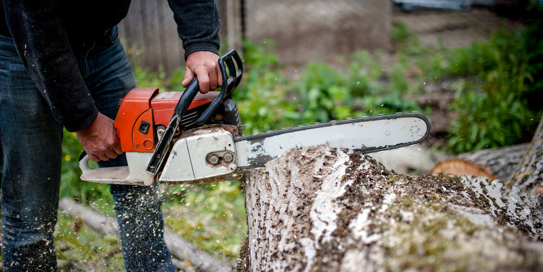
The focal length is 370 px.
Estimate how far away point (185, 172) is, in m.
0.938
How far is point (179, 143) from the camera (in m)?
0.913
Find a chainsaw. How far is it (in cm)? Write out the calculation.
Pixel: (220, 137)
Endpoints: (82, 156), (429, 126)
Size in pixels = sqrt((429 - 82)**2 + (156 - 126)**2) = 348 px
True size ~ 88.6 cm
Distance from the camera = focal length * true size / size in pixels = 370 * 88.6 / 348 = 94.2 cm
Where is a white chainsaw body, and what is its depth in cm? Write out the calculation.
Pixel: (178, 163)
Endpoints: (81, 179), (234, 149)
Size in pixels = sqrt((234 - 81)**2 + (179 - 149)**2) = 156 px
True size ~ 39.4 cm
Distance from the camera = focal length * true size / size in pixels = 370 * 39.4 / 156 = 93.4 cm
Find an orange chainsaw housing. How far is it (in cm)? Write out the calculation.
Pixel: (148, 116)
Endpoints: (116, 134), (217, 92)
Size in pixels = sqrt((217 - 116)**2 + (134 - 92)**2) = 109 px
True size ~ 27.5 cm
Distance from the camera = focal length * true size / size in pixels = 370 * 27.5 / 109 = 93.3 cm
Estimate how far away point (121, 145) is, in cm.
96.8
